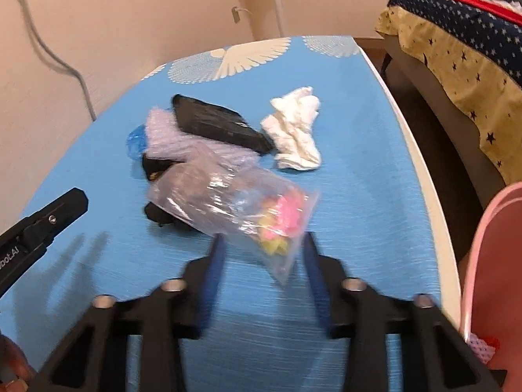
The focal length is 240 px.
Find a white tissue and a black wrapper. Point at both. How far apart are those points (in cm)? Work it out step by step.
White tissue: pixel (297, 132), depth ≈ 19.6 cm
Black wrapper: pixel (216, 124), depth ≈ 18.5 cm
Gap across the image ≈ 6.5 cm
Depth gap = 19.6 - 18.5 = 1.1 cm
Total distance = sqrt(gap across the image^2 + depth gap^2) = sqrt(6.5^2 + 1.1^2) = 6.6 cm
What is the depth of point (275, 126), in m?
0.203
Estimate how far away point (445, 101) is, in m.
0.435
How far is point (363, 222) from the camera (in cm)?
14.0
